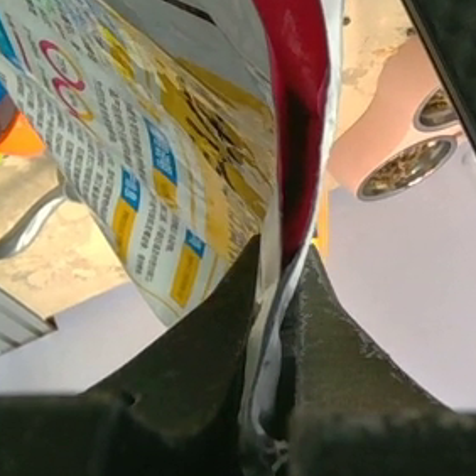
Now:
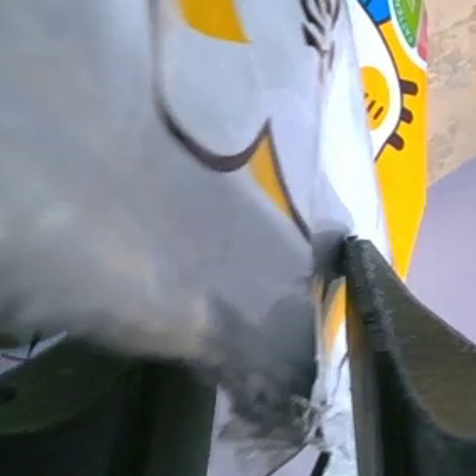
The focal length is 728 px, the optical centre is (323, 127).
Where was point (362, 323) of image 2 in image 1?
on the gripper
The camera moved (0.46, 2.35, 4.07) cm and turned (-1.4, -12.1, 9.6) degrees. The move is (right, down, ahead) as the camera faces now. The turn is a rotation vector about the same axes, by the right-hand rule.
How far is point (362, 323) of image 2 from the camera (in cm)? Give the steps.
Match in image 1: it moves with the camera, so can't triangulate
Estimated depth ≈ 9.8 cm
